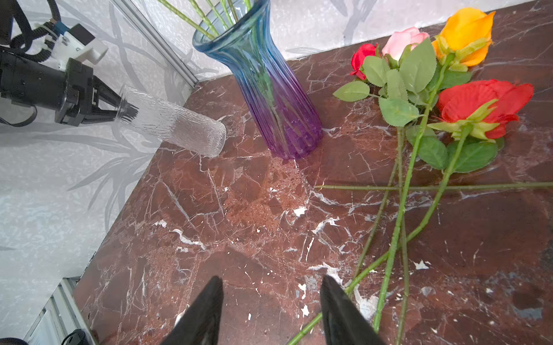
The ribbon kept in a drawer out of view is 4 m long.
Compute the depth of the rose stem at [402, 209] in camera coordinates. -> The depth is 216 mm.
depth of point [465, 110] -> Depth: 229 mm.
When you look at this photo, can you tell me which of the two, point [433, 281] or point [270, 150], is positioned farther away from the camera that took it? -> point [270, 150]
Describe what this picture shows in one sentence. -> A robot arm holds a clear textured glass over a reddish-brown marbled surface, with a blue and purple vase and several loose roses lying nearby.
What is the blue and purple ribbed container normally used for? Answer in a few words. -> Holding cut flowers
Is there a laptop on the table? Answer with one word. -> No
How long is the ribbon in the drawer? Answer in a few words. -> 4 m
